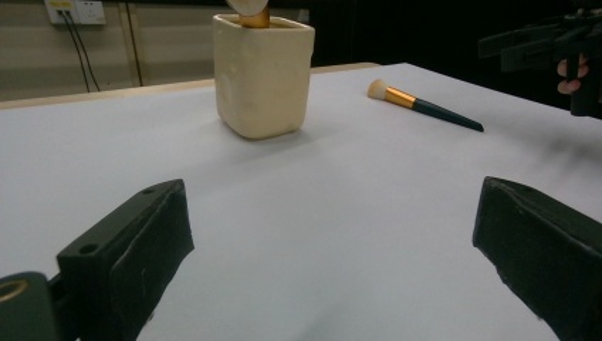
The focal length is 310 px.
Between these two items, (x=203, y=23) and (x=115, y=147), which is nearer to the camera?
(x=115, y=147)

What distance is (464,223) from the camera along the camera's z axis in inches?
9.45

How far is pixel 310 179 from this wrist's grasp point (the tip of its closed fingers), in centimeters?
15.8

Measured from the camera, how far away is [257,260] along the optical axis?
19.0 centimetres

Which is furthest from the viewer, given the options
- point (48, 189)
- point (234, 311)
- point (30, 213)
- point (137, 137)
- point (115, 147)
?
point (137, 137)

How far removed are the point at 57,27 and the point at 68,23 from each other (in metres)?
0.04

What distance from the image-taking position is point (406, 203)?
25.5 cm

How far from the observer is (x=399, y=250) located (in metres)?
0.21

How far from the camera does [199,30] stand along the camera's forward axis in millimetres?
1461

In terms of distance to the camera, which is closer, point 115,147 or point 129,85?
point 115,147

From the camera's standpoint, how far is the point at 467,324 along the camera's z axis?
0.17m

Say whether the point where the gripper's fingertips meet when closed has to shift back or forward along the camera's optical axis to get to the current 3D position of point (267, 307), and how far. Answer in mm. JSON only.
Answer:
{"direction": "forward", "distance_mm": 50}

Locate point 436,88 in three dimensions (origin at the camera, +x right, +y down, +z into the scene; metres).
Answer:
(0.248, -0.150, 0.563)

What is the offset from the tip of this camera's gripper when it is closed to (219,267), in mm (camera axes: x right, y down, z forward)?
(-58, 50, 69)

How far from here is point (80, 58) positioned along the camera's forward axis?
1.19 metres

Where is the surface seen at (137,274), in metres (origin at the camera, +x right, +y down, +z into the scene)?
(-0.035, 0.022, 0.065)

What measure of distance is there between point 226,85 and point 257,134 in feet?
0.18

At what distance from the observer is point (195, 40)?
1.47 m

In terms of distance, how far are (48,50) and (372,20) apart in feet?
4.26

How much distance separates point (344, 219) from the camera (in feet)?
0.76

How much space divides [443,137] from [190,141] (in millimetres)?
296

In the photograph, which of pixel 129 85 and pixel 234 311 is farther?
pixel 129 85

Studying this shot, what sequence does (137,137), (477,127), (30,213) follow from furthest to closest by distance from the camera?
(477,127) > (137,137) > (30,213)

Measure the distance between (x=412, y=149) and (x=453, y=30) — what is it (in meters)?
0.98

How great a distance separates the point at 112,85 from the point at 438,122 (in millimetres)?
1380

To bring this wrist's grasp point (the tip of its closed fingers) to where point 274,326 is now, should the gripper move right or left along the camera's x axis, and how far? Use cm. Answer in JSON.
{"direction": "left", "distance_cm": 2.3}

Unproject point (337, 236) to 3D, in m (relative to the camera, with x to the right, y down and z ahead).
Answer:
(0.025, 0.046, 0.215)
